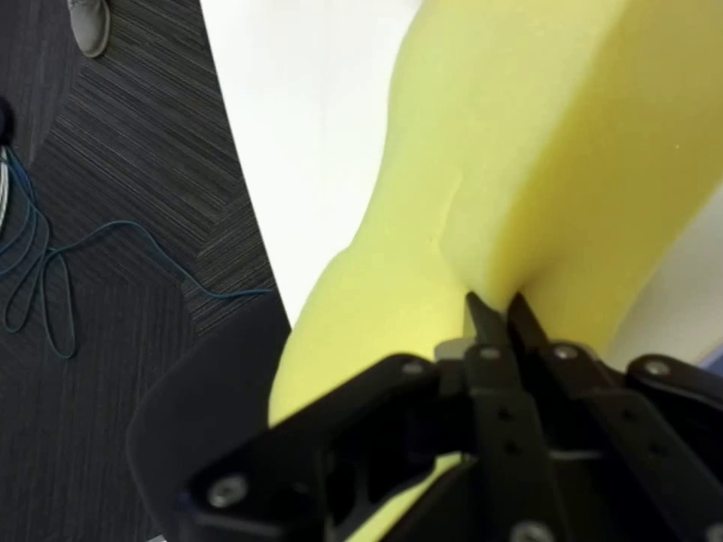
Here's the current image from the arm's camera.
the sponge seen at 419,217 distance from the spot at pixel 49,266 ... 158.1 centimeters
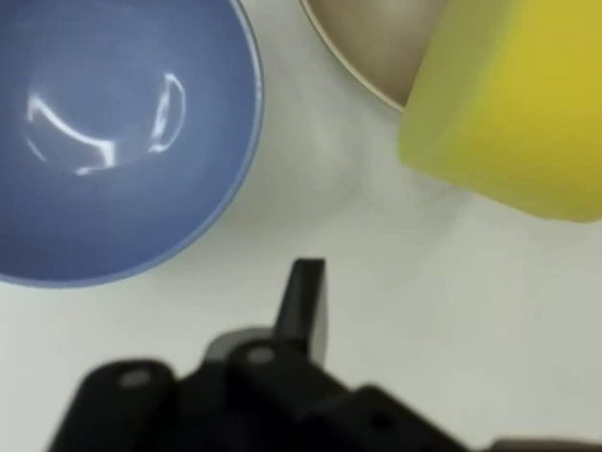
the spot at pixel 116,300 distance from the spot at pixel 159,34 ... 15.2 centimeters
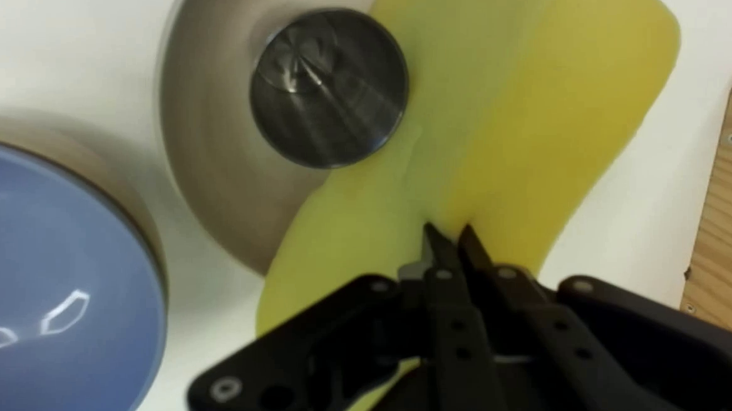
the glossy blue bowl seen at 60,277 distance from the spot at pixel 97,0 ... 14.1 centimeters
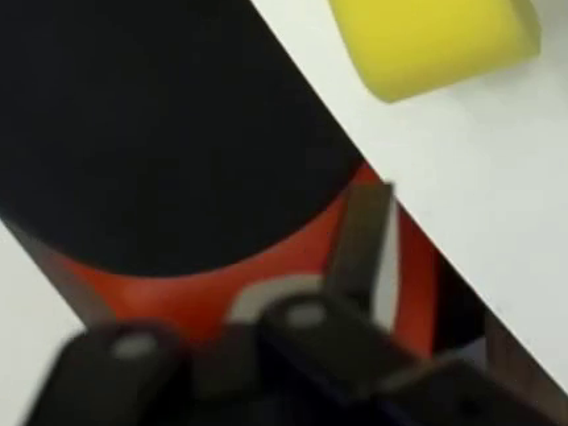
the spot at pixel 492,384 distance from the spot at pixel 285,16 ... 42.5 centimeters
